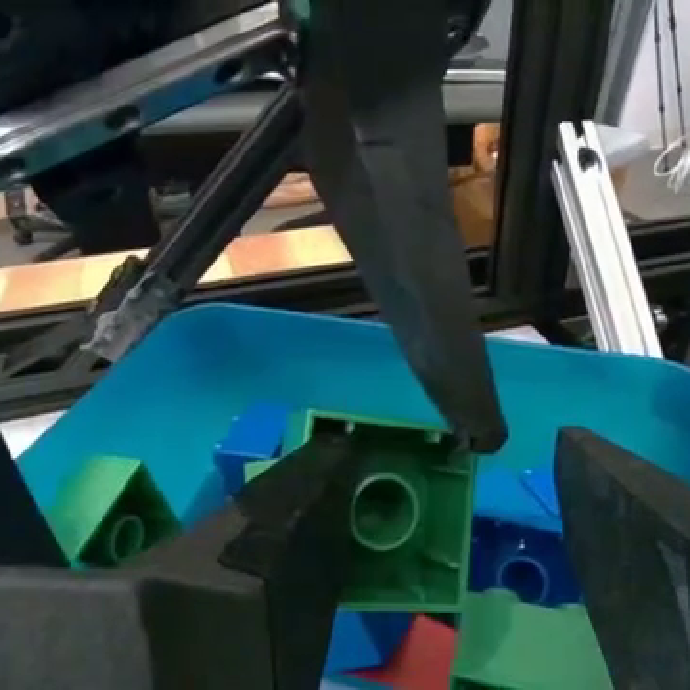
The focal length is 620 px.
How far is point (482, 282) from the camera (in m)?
0.370
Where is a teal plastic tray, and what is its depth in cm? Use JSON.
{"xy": [230, 355], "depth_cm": 22.9}
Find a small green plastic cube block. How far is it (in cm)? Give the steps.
Pixel: (413, 491)
Endpoints: (369, 609), (382, 420)
Apparent size = √((382 − 369)² + (609 − 420)²) = 189 px
Actual size ≈ 3.1 cm
Depth = focal length × actual size ÷ apparent size = 620 × 3.1 ÷ 189 = 10.2 cm
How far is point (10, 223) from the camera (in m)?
2.443
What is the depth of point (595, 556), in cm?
8.8
